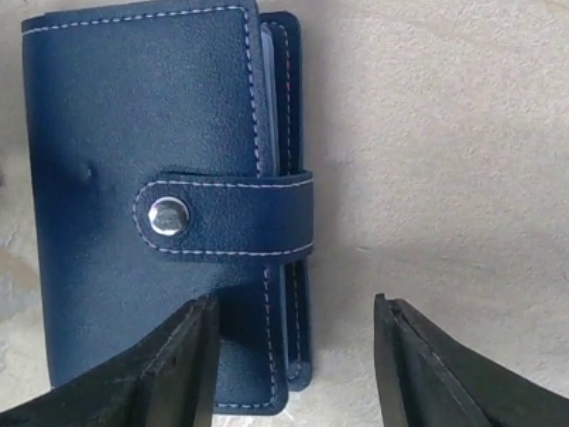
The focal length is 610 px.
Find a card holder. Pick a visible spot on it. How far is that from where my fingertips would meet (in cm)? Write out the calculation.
Where the fingertips would meet: pixel (296, 328), depth ≈ 14.6 cm
Card holder: pixel (141, 184), depth ≈ 15.4 cm
Ahead = object depth − fingertip depth = 15.4 − 14.6 = 0.8 cm
Right of the fingertips ≈ -3.9 cm
Down from the fingertips ≈ -3.4 cm
Straight-line distance = √(ahead² + right² + down²) = √(0.8² + (-3.9)² + (-3.4)²) = 5.2 cm
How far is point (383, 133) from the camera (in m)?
0.16
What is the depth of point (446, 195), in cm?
16.1
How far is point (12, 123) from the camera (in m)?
0.19
